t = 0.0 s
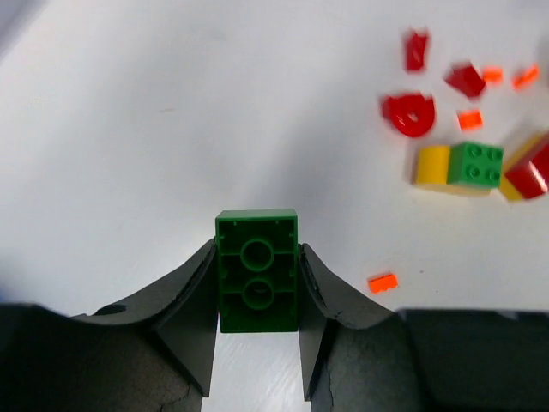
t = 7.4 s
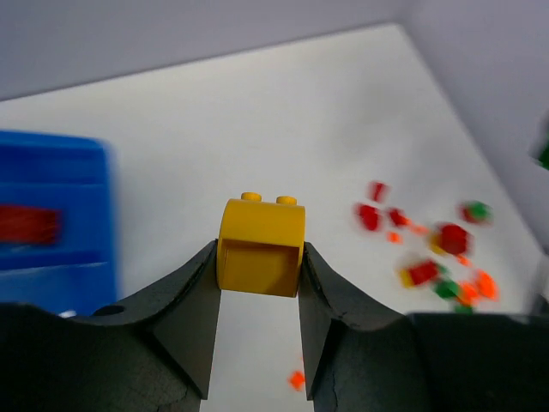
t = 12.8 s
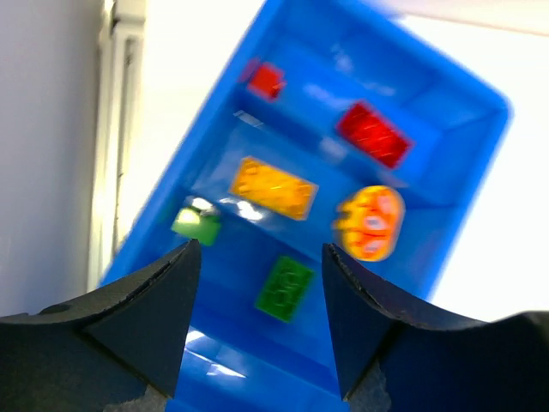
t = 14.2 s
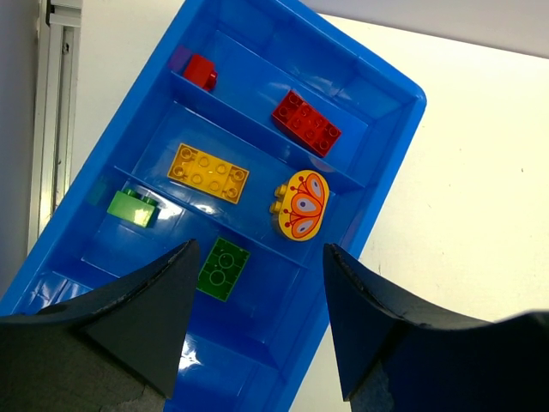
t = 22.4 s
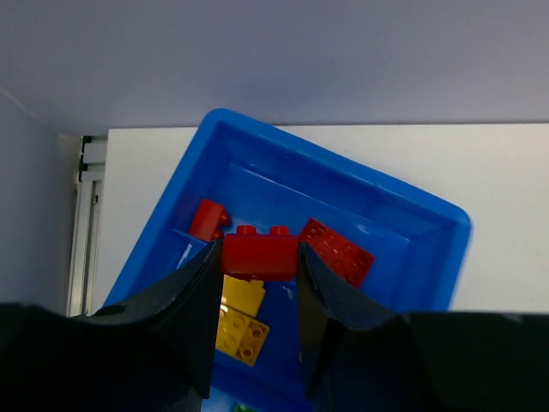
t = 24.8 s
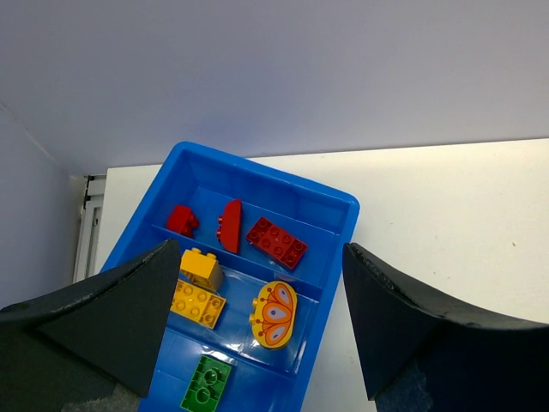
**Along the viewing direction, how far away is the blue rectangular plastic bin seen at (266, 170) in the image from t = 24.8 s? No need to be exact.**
Roughly 338 millimeters

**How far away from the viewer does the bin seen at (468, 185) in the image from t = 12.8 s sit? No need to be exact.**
Roughly 243 millimeters

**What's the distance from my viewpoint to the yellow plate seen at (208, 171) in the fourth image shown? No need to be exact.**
Roughly 289 millimeters

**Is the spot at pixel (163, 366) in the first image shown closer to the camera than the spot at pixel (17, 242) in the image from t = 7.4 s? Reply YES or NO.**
YES

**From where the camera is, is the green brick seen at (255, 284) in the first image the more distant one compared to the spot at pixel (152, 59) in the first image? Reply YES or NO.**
NO

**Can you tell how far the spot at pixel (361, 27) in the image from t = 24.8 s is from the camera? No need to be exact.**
Roughly 288 millimeters

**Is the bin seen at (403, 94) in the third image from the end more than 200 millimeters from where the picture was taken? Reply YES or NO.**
YES

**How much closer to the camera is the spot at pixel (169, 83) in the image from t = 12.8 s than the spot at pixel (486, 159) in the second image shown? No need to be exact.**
566 millimeters

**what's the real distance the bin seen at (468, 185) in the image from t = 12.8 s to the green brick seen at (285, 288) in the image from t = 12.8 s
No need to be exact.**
Roughly 159 millimeters

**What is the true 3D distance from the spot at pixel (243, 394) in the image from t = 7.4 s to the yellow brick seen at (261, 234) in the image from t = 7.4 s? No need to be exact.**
Roughly 305 millimeters

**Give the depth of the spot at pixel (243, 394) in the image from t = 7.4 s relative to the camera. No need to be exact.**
Roughly 359 millimeters

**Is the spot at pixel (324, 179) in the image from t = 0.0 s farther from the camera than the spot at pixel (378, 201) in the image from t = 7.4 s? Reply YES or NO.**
NO

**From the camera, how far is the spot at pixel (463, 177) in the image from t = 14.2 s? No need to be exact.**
Roughly 382 millimeters

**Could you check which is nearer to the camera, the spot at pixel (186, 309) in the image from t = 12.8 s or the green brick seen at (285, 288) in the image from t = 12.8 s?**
The spot at pixel (186, 309) in the image from t = 12.8 s

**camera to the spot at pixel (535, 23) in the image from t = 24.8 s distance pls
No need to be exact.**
Roughly 299 millimeters

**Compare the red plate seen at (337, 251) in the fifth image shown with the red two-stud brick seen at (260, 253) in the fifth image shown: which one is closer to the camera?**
The red two-stud brick

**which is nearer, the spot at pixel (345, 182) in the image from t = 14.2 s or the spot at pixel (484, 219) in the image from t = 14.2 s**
The spot at pixel (345, 182) in the image from t = 14.2 s

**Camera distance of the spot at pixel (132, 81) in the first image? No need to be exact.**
Roughly 312 millimeters

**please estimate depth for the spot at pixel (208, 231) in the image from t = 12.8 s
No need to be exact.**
Roughly 259 millimeters

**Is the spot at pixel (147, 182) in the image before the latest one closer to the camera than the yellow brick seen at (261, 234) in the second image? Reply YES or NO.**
NO

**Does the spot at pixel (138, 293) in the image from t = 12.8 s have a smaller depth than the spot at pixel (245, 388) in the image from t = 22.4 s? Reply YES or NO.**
YES

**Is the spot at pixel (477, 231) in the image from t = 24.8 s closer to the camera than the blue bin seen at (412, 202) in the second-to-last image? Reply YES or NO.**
NO

